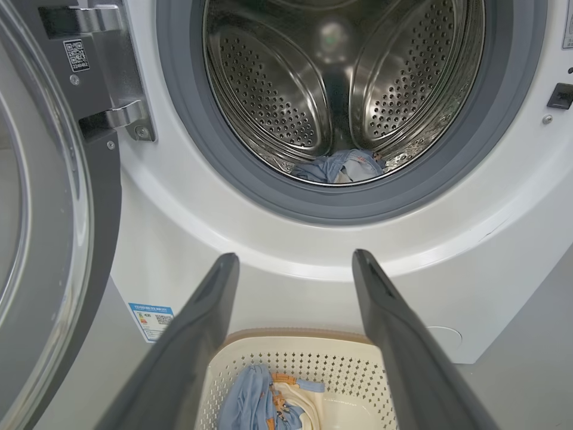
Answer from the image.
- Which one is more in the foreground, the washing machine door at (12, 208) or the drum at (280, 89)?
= washing machine door
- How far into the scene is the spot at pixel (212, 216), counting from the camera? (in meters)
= 0.345
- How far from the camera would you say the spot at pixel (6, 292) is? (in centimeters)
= 18.7
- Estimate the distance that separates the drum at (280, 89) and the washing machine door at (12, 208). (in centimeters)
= 45.2
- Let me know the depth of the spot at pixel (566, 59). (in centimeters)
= 21.8
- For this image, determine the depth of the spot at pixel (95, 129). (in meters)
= 0.248
